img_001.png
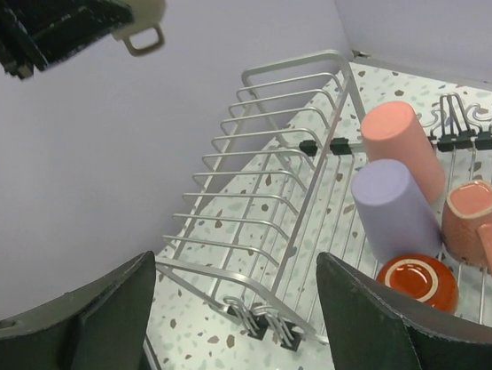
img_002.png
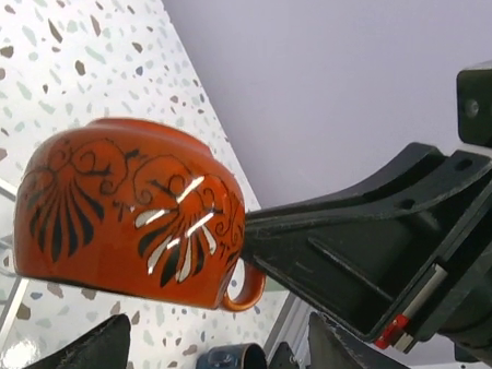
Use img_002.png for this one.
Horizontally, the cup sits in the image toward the left.
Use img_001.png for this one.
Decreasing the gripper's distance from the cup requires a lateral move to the right.
